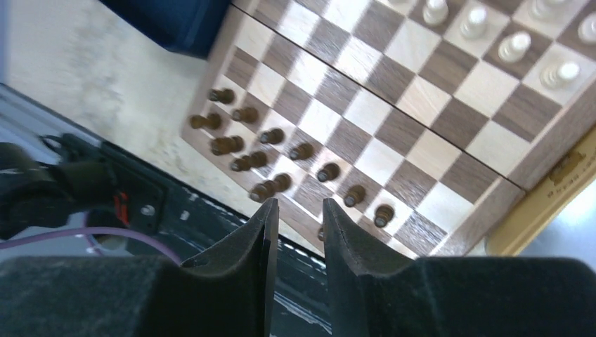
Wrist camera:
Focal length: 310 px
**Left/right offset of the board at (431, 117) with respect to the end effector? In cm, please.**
9.8 right

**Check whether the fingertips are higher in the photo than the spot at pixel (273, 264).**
yes

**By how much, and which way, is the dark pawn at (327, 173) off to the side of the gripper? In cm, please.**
2.1 right

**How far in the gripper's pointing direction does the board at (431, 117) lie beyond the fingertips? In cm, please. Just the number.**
9.5

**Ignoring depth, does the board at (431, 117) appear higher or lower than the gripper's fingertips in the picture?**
higher

